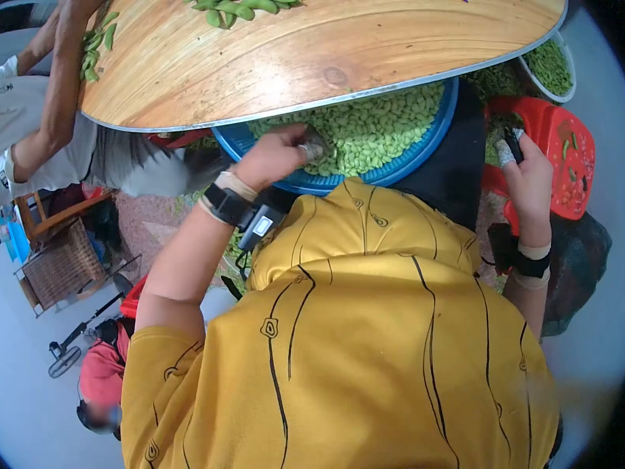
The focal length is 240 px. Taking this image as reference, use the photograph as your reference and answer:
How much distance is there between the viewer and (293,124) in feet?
0.975

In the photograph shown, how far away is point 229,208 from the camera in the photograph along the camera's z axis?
0.886 ft

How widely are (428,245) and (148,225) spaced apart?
5.345ft

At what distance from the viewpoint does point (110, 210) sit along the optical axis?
1.367 m

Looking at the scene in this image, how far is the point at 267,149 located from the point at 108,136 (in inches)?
21.71

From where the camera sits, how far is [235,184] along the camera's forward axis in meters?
0.267

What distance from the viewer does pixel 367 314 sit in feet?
0.516

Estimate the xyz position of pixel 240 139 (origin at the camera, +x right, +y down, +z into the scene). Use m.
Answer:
(-0.125, -0.168, 0.387)

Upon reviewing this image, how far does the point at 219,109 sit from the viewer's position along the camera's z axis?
205 millimetres

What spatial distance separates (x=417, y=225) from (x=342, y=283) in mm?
112

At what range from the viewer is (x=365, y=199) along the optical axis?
0.902 ft

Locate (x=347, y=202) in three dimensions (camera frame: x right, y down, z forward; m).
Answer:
(0.043, -0.038, 0.289)

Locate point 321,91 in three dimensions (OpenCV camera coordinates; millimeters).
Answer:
(10, -125, 184)

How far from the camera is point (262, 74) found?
183mm

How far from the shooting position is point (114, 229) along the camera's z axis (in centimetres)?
143.9

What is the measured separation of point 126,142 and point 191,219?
0.457 meters
